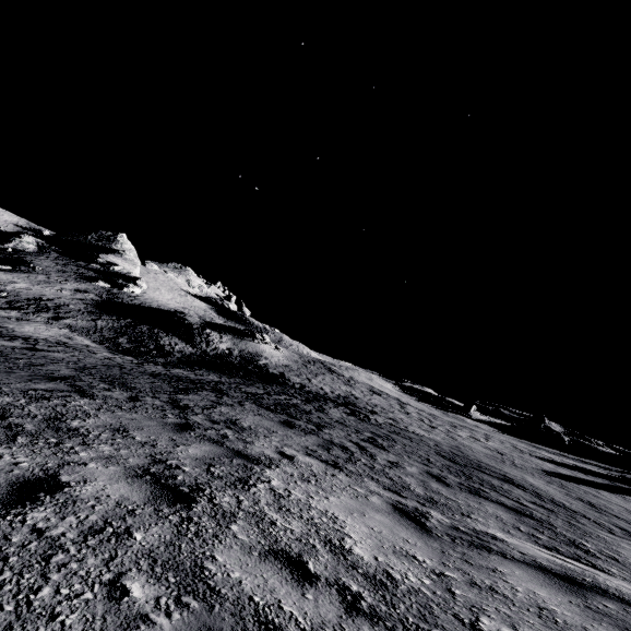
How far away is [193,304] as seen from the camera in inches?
2930

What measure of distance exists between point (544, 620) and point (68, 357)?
51.2ft

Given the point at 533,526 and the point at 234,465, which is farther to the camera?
the point at 533,526

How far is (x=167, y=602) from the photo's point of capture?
5.65ft

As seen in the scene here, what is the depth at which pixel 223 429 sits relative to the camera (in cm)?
725

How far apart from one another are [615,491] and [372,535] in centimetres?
2122

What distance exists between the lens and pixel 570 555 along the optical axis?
17.1ft

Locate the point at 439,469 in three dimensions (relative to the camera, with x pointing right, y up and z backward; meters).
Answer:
(3.37, -4.23, -9.44)

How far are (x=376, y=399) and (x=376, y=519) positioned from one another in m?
30.3

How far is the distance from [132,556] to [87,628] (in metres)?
0.61

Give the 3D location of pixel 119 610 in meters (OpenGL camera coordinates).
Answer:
(-0.90, -1.36, -1.59)

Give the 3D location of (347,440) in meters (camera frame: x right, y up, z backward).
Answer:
(0.93, -3.62, -9.98)

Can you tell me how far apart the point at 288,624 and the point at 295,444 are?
6035mm

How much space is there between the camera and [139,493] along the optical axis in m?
2.98

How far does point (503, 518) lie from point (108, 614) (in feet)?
22.6

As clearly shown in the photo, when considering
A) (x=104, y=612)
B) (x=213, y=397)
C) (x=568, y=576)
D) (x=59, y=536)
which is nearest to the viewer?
(x=104, y=612)

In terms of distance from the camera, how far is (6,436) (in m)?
3.67

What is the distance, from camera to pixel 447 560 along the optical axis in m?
3.41

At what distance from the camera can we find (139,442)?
471cm

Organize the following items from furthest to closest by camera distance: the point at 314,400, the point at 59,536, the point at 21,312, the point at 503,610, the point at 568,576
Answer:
1. the point at 21,312
2. the point at 314,400
3. the point at 568,576
4. the point at 503,610
5. the point at 59,536

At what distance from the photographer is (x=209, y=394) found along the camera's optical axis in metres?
12.2

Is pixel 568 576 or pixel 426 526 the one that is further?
pixel 426 526

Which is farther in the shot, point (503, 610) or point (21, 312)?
point (21, 312)
